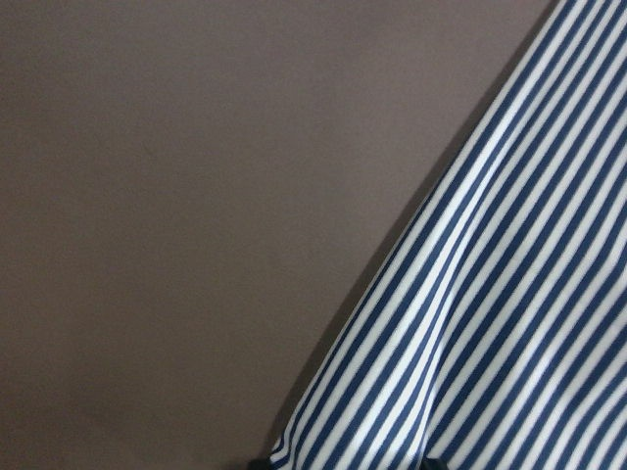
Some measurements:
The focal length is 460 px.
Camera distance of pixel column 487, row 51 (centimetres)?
17.2 centimetres.

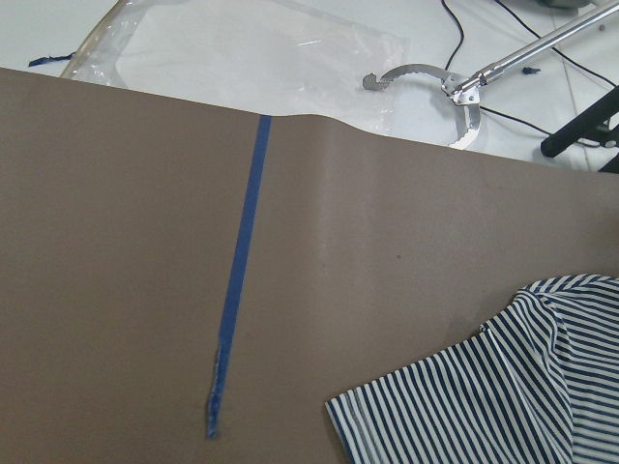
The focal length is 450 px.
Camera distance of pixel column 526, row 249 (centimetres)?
37.4 centimetres.

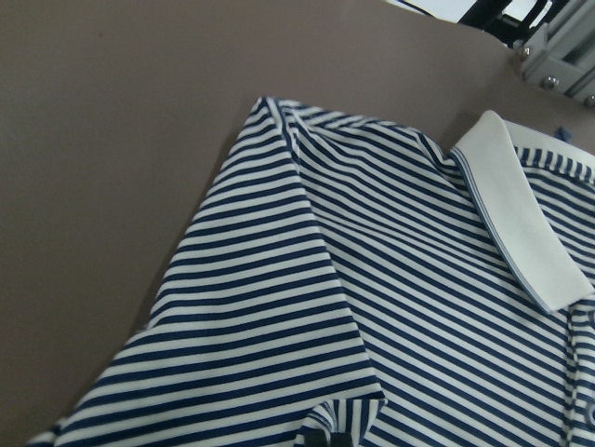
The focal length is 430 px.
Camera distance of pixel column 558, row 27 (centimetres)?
26.4 centimetres.

